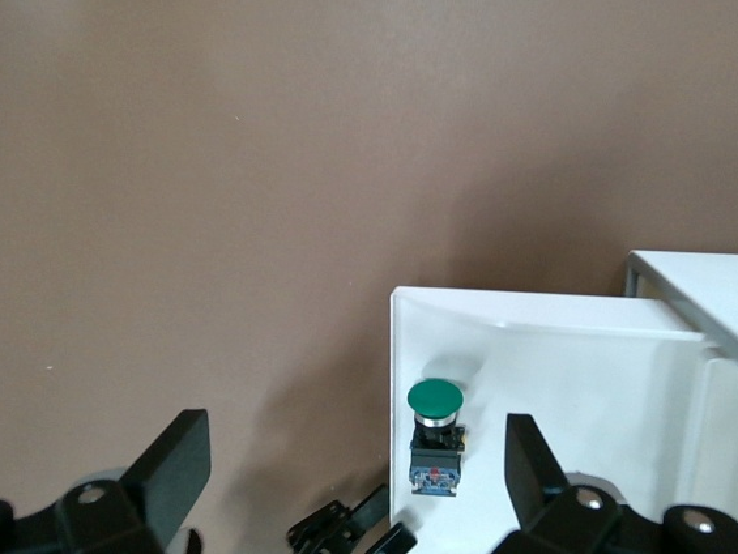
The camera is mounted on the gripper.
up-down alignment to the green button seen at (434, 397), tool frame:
Down: 6.9 centimeters
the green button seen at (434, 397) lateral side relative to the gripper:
Right
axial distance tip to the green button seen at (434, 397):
17.8 centimeters
